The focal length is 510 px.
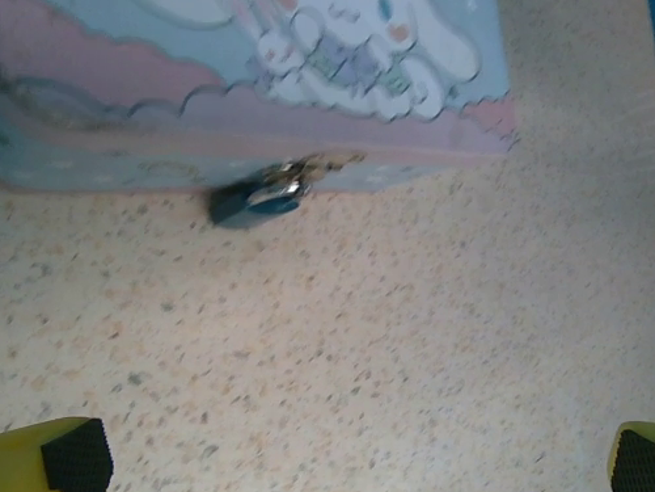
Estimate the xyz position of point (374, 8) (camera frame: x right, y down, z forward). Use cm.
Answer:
(1.4, -7.3, 15.8)

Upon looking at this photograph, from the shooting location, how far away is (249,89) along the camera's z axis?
127 millimetres

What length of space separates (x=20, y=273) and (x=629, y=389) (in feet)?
1.388

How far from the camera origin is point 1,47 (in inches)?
3.73

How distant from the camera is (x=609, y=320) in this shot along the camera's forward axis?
0.387 metres

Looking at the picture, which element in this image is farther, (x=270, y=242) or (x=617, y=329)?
(x=617, y=329)

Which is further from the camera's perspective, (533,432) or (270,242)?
(533,432)

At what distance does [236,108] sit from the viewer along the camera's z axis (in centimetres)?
12.4

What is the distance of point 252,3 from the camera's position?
0.131m

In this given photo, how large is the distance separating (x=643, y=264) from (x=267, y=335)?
38.9 cm

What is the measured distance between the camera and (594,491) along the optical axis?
33.9 centimetres

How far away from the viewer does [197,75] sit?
0.118 meters

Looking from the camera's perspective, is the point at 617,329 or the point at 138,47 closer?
the point at 138,47

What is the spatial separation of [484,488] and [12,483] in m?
0.257

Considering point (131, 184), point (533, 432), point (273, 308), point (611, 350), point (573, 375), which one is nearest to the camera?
point (131, 184)

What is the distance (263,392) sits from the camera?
0.200 metres

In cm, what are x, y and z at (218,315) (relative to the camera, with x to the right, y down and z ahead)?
(-4.1, 2.6, 19.3)

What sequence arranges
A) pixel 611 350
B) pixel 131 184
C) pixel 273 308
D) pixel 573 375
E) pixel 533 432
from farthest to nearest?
pixel 611 350 → pixel 573 375 → pixel 533 432 → pixel 273 308 → pixel 131 184

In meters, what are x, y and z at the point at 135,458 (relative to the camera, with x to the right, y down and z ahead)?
(-0.063, 0.070, 0.168)

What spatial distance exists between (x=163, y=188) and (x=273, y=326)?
68 millimetres

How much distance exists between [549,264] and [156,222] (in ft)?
0.877

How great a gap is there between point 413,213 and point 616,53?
0.348 meters

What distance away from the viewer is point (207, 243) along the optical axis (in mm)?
195
